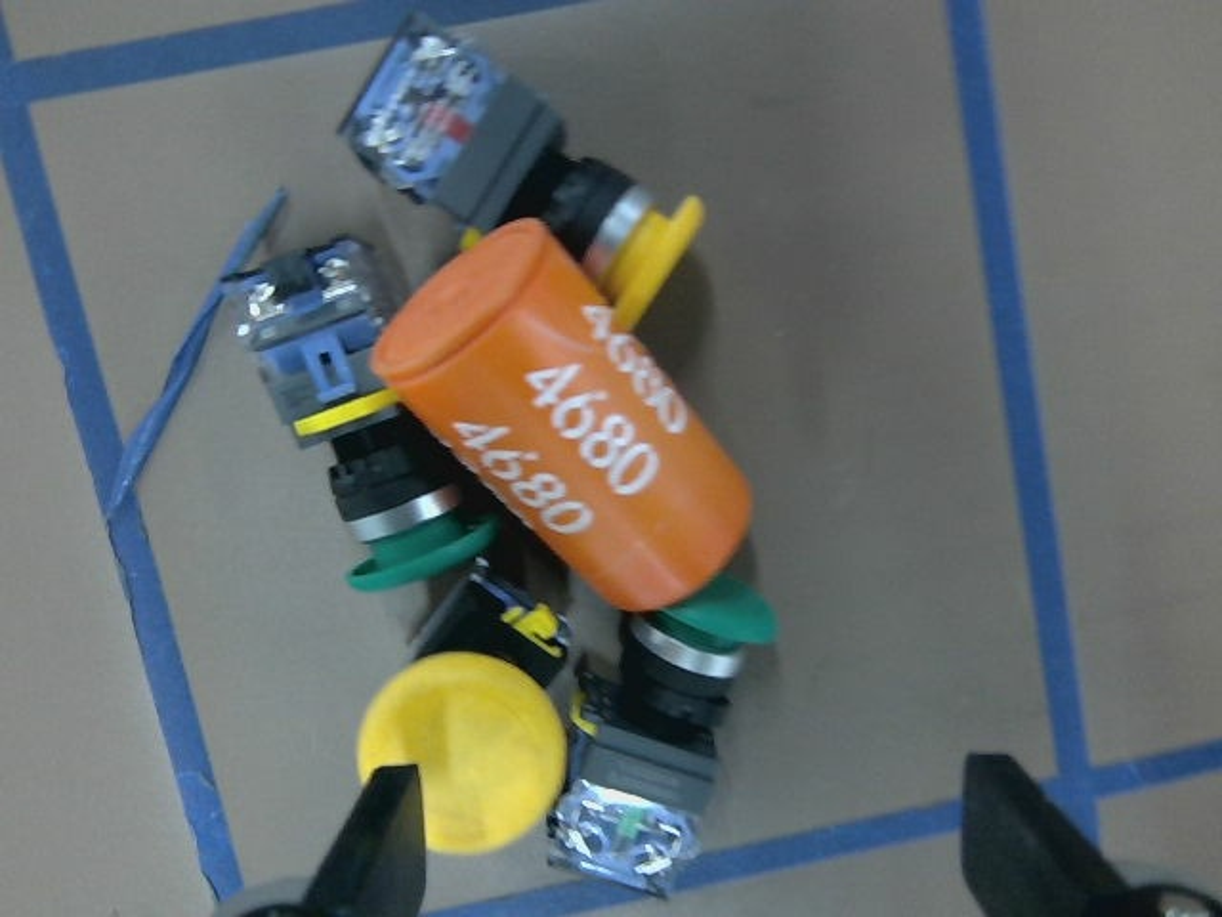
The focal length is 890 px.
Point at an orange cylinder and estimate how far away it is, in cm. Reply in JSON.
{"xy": [564, 442], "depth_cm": 17.2}
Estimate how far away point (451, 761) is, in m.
0.164
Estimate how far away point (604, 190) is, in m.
0.195
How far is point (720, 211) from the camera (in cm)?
22.9
